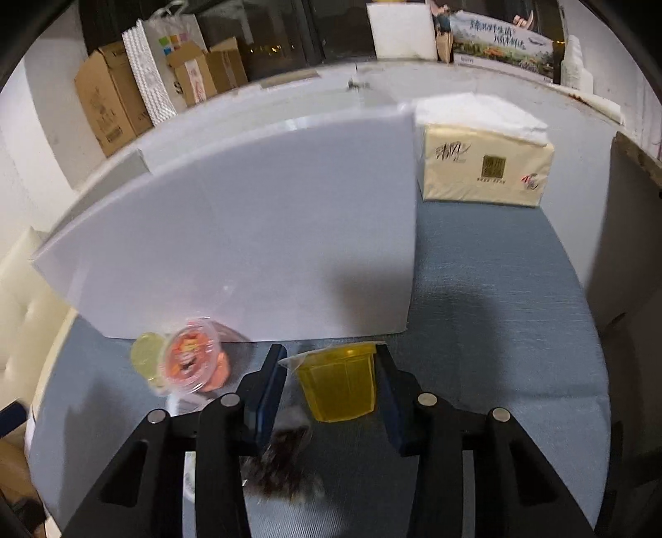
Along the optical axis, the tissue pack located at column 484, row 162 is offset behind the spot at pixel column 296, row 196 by ninety-five millimetres.
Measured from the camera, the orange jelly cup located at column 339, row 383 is one hundred millimetres away.
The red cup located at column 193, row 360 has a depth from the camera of one hundred twenty-three millimetres.
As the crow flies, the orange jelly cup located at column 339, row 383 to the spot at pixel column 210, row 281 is seventy-three millimetres.
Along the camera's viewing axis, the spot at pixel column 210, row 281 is one hundred eight millimetres out.
